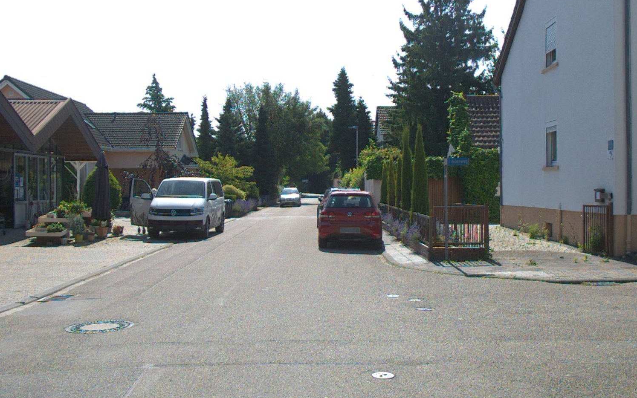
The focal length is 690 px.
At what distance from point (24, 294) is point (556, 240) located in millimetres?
13366

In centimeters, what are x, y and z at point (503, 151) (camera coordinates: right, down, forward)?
(661, -164, 2440)

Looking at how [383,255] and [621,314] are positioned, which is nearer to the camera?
[621,314]

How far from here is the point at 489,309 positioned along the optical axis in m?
8.99

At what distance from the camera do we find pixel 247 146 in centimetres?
6353

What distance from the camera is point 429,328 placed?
7771 millimetres

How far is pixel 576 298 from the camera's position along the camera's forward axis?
391 inches

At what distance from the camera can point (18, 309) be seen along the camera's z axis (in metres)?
10.0

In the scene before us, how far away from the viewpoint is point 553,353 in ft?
21.3

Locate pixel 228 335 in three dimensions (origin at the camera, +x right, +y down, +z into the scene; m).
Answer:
(-0.97, 1.41, 7.48)

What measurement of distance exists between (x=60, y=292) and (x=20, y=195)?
1464cm

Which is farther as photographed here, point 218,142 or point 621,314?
point 218,142

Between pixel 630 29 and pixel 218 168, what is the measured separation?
122 feet

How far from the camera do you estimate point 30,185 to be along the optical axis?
25802 millimetres

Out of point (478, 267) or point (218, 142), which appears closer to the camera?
point (478, 267)

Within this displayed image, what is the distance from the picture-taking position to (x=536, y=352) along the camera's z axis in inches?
260

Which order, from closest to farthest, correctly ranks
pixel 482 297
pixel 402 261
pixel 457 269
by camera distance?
pixel 482 297
pixel 457 269
pixel 402 261

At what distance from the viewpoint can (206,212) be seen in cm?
2243

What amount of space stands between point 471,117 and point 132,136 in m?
24.3

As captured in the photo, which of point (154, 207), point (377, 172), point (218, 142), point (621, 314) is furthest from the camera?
point (218, 142)

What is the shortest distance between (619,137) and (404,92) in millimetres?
41962

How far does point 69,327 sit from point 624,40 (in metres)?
12.7

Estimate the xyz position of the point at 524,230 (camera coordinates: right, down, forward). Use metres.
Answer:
(6.37, 0.93, 21.22)
